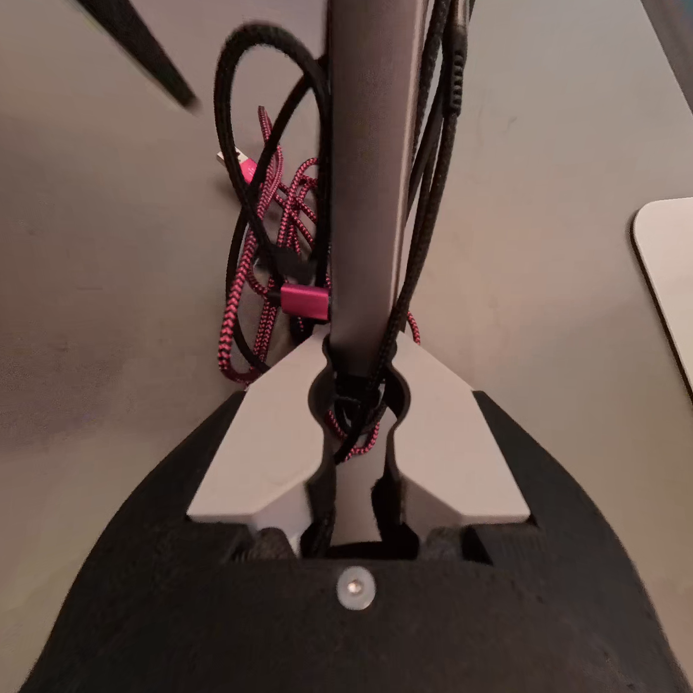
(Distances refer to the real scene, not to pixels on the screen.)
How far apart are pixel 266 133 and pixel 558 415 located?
23.3cm

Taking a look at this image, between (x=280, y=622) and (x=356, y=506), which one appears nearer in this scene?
(x=280, y=622)

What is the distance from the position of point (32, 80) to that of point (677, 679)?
13.13 inches

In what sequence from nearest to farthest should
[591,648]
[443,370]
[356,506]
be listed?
[591,648]
[443,370]
[356,506]

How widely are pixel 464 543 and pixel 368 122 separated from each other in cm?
9.8

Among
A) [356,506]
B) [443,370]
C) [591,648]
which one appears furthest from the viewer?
[356,506]

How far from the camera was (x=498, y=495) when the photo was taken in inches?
2.54

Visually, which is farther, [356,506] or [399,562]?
[356,506]

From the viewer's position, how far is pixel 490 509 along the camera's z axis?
0.062 m

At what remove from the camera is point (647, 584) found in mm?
170

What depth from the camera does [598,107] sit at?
25.1 centimetres

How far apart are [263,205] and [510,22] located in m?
0.260

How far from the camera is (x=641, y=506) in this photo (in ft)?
0.591

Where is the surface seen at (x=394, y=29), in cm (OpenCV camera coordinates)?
(1.1, -7.1, 7.7)

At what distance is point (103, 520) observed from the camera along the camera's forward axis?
152mm

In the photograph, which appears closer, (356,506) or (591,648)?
(591,648)

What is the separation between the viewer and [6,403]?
160 millimetres

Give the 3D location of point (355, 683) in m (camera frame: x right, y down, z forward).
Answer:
(0.001, 0.041, 0.039)

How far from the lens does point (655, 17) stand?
28.4cm

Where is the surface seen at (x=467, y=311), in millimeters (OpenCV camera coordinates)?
(74, -20, 198)

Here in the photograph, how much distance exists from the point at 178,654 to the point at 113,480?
145mm

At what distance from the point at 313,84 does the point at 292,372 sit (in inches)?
3.00

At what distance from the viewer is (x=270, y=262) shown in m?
0.125
